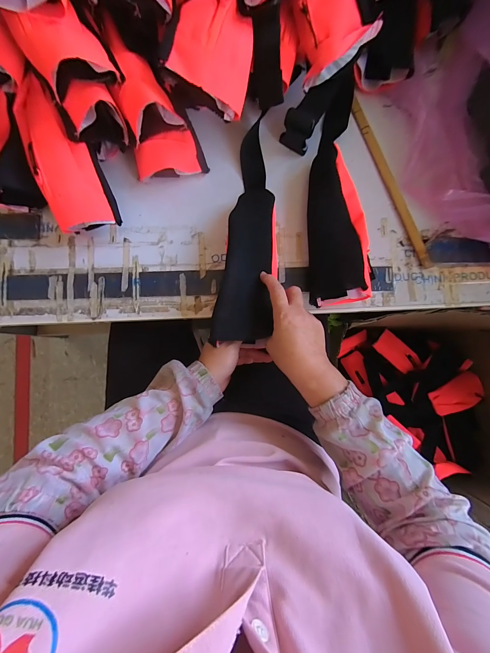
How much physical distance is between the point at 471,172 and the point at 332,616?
53.7 cm

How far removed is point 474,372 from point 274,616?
3.609ft

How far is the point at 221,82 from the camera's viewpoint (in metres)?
0.34

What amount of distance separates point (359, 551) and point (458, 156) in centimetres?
51.3

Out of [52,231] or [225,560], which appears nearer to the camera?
[225,560]

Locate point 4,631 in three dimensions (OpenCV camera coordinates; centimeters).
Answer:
(-11.6, 14.6, 13.3)

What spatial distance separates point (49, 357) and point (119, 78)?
3.665ft

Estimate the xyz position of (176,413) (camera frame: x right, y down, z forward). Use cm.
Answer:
(-8.6, 11.0, 34.9)

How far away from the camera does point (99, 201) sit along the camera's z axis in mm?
388

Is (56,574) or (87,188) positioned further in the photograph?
(87,188)

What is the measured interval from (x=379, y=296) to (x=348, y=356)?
23.63 inches

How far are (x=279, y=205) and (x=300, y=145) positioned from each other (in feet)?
0.32

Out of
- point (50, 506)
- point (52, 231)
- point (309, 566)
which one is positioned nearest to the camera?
point (309, 566)

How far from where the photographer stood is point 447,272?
435 millimetres

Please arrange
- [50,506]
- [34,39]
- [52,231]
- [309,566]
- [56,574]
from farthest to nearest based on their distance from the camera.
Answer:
1. [52,231]
2. [34,39]
3. [50,506]
4. [309,566]
5. [56,574]

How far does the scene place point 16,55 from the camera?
348 millimetres

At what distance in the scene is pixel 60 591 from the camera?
0.501 ft

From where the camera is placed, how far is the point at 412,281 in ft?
1.43

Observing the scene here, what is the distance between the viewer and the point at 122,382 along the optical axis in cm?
49.4

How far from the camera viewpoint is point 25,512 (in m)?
0.24

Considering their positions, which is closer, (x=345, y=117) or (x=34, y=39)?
(x=34, y=39)

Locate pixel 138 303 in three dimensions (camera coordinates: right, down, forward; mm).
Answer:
(-162, -35, 424)

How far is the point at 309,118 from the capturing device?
1.292 feet
